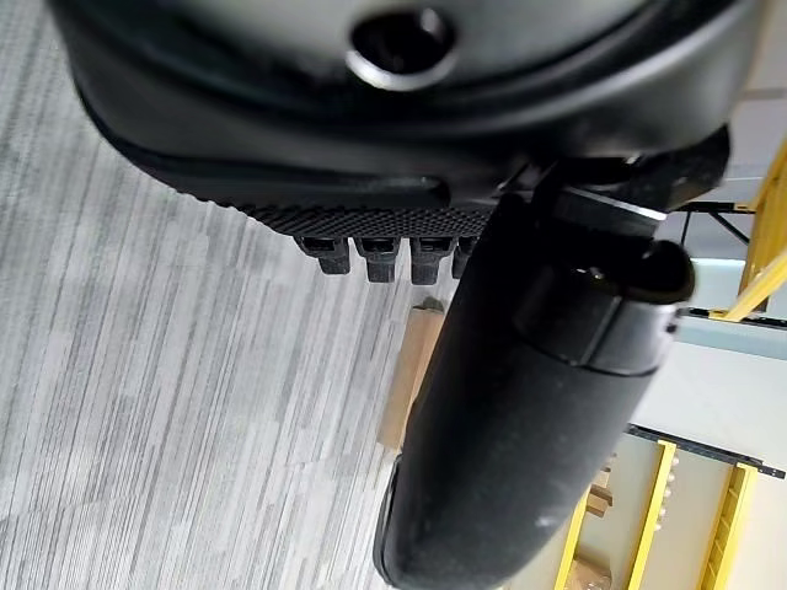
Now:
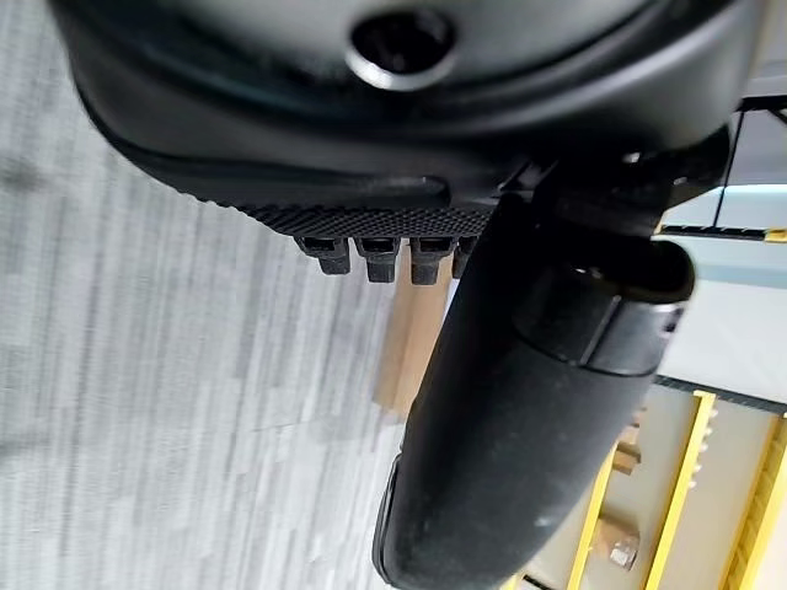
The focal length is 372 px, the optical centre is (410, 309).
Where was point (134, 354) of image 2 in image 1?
[208, 401]
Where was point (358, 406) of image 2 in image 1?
[365, 445]
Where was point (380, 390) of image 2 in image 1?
[385, 432]
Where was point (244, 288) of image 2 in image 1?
[290, 345]
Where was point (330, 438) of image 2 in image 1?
[340, 474]
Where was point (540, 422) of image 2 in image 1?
on the gripper
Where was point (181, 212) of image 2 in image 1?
[255, 288]
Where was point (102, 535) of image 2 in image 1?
[163, 555]
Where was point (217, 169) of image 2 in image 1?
on the gripper
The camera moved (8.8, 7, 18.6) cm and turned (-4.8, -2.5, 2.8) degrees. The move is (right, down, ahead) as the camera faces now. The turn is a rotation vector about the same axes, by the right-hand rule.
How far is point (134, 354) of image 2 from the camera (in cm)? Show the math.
Same point in image 1: (208, 401)
Lens distortion: small
With the camera's turn undone = (208, 401) rotated by (4.8, 2.5, -2.8) degrees = (236, 376)
Parallax in x = 236 - 134 = 102 px
Pixels from centre = 236 - 410 = -174 px
Depth = (focal length * move right - pixels from centre * move ahead) / parallax = (372 * 8.8 - (-174) * 18.6) / 102 = (3273.6 - (-3236.4)) / 102 = 6510 / 102 = 63.8 cm
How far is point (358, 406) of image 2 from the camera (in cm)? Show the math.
Same point in image 1: (365, 445)
Lens distortion: small
With the camera's turn undone = (365, 445) rotated by (4.8, 2.5, -2.8) degrees = (388, 412)
Parallax in x = 388 - 358 = 30 px
Pixels from centre = 388 - 410 = -22 px
Depth = (focal length * move right - pixels from centre * move ahead) / parallax = (372 * 8.8 - (-22) * 18.6) / 30 = (3273.6 - (-409.2)) / 30 = 3682.8 / 30 = 122.8 cm
